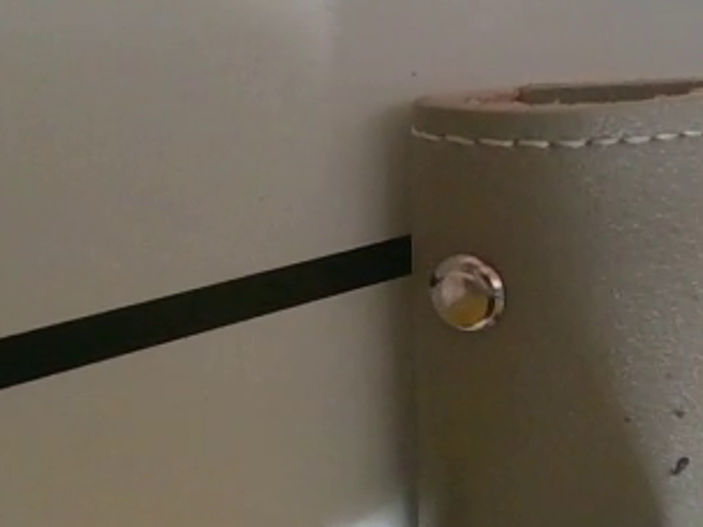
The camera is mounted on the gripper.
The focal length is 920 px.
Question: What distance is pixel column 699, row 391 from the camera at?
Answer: 83 millimeters

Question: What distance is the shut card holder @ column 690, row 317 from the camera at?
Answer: 79 millimeters

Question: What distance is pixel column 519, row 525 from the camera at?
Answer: 83 millimeters

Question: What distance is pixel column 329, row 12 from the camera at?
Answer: 78 millimeters

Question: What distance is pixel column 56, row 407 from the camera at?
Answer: 75 millimeters

